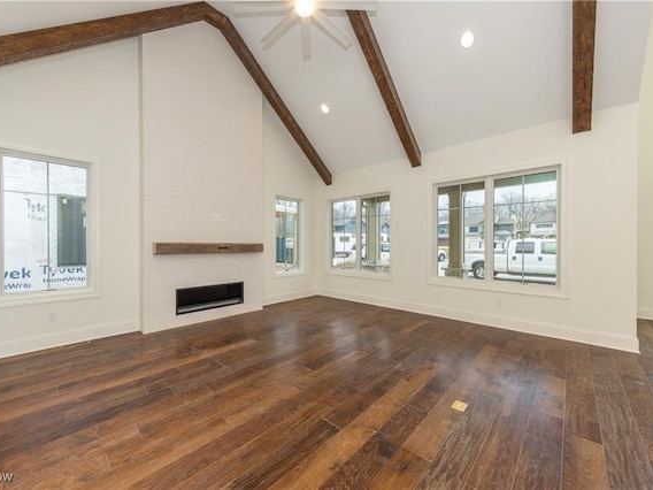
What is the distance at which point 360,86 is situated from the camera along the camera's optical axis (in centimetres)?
445

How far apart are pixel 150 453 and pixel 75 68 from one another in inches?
171

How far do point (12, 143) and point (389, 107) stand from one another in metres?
4.70

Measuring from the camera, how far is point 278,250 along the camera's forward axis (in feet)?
19.9

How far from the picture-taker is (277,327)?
4.17 meters

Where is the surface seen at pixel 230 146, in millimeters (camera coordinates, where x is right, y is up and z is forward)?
(-1672, 1697, 4808)

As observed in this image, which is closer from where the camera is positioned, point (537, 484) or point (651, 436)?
point (537, 484)

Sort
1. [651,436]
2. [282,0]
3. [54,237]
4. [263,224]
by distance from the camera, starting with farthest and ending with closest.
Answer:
[263,224], [54,237], [282,0], [651,436]

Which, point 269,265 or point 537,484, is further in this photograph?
point 269,265

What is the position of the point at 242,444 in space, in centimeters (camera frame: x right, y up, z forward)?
(-54, -127, 177)

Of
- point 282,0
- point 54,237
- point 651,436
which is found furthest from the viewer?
point 54,237

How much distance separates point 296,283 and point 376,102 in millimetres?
3887

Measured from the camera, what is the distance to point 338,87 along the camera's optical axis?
15.2 ft

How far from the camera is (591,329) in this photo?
142 inches

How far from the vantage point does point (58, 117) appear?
3252 millimetres

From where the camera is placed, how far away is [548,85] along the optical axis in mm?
3549

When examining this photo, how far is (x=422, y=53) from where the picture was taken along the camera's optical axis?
374cm

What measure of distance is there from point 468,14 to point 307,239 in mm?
4669

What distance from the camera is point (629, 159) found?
3409 millimetres

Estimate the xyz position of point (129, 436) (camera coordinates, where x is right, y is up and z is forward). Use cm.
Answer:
(-130, -126, 181)

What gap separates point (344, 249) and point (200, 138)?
12.1ft

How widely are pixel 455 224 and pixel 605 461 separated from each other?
3600mm
